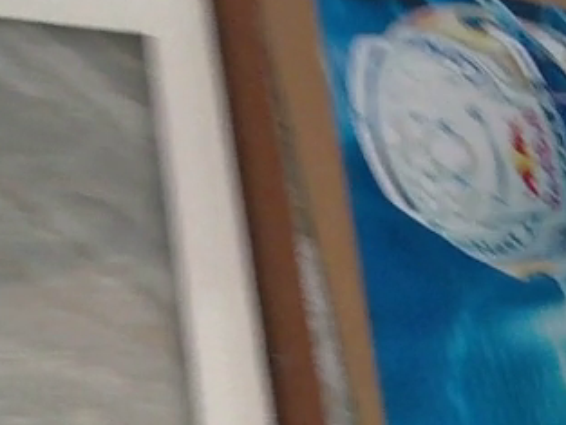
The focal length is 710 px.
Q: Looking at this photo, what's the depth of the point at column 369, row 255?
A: approximately 284 millimeters
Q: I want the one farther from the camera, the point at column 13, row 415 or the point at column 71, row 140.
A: the point at column 71, row 140
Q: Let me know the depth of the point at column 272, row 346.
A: approximately 243 millimeters
